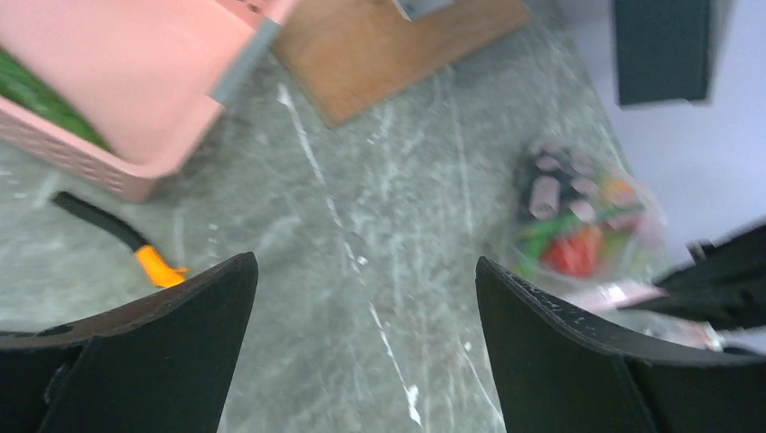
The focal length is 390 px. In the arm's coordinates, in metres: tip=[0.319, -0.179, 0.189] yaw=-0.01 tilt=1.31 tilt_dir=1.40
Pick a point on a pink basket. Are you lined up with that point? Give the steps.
Pink basket: at (147, 60)
Going straight down, the gripper lands at: (250, 316)
Offset right in the image ≈ -0.106 m
Offset up in the image ≈ 0.181 m
Image right, in the arm's axes = (cos(yaw), sin(yaw)) = (cos(-0.01), sin(-0.01)) = (1.000, -0.010)
Image up, in the arm's axes = (-sin(yaw), cos(yaw)) = (0.010, 1.000)
Move = offset right × image right + offset up × image up = -0.106 × (1.000, -0.010) + 0.181 × (0.010, 1.000) = (-0.104, 0.182) m
New position = tip + move = (0.319, -0.179) + (-0.104, 0.182) = (0.215, 0.003) m
Length of the move = √((-0.104)² + 0.182²) = 0.210 m
Lined up (within 0.02 m)? 0.210 ≥ 0.02, so no
